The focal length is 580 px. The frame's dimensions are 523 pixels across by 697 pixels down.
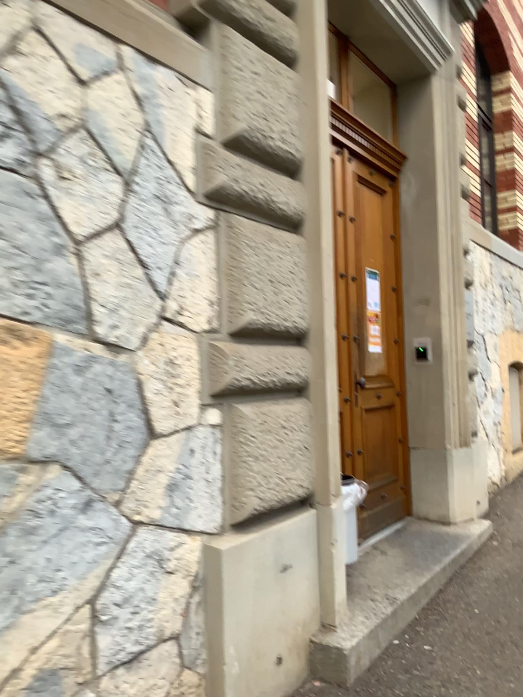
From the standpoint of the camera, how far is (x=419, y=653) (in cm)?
269

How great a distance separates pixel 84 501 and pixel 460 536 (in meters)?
3.12

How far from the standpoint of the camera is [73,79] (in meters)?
1.82

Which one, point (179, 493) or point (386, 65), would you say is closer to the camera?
point (179, 493)

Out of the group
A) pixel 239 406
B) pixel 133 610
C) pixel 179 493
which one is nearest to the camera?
pixel 133 610

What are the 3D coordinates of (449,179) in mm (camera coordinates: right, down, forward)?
(1448, -1235, 4414)

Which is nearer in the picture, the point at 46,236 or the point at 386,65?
the point at 46,236

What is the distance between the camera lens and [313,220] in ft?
9.10

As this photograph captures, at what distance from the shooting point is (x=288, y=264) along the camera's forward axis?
101 inches

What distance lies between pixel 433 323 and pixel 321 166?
1966 mm

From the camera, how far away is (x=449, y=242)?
175 inches

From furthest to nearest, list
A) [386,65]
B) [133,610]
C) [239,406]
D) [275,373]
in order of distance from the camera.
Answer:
1. [386,65]
2. [275,373]
3. [239,406]
4. [133,610]

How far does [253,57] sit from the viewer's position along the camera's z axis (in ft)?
8.27

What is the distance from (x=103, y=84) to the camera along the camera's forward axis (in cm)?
191

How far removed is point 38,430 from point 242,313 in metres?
0.98

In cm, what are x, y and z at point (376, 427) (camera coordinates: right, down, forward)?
(85, 64, 424)

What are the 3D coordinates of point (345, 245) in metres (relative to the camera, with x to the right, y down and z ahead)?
(0.57, -0.64, 3.82)

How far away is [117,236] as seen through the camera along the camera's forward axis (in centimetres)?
193

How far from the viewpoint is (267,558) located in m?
2.35

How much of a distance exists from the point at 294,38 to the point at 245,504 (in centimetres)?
213

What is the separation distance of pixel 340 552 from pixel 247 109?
2.13 m

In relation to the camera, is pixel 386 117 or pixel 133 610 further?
pixel 386 117

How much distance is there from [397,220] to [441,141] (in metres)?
0.67
